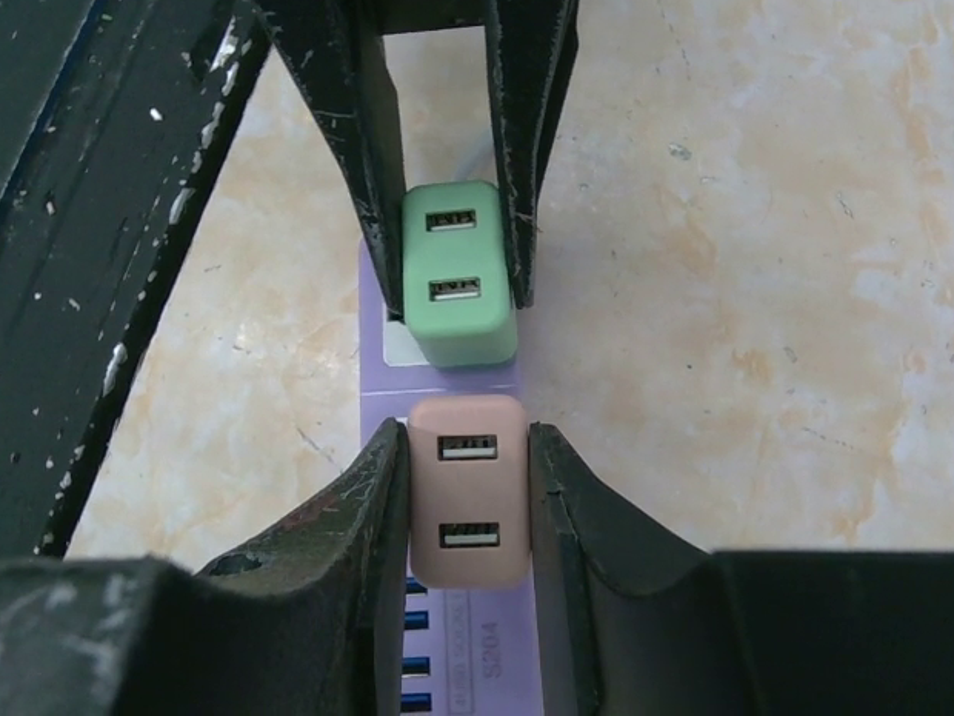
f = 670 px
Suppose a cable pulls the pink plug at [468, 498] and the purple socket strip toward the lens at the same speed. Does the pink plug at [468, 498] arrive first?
yes
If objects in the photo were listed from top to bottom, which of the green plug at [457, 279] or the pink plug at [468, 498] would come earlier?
the green plug
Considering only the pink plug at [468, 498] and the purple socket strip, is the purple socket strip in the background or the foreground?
the background
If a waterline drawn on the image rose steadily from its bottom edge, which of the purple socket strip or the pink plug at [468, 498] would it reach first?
the pink plug
